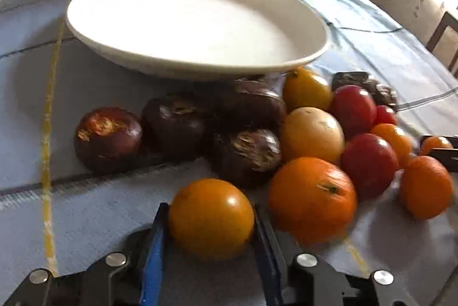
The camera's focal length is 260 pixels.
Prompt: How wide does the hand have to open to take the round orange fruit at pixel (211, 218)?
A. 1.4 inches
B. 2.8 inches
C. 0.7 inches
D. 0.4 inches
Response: A.

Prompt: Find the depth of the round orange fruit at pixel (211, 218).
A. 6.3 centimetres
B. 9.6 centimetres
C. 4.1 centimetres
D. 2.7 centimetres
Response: B.

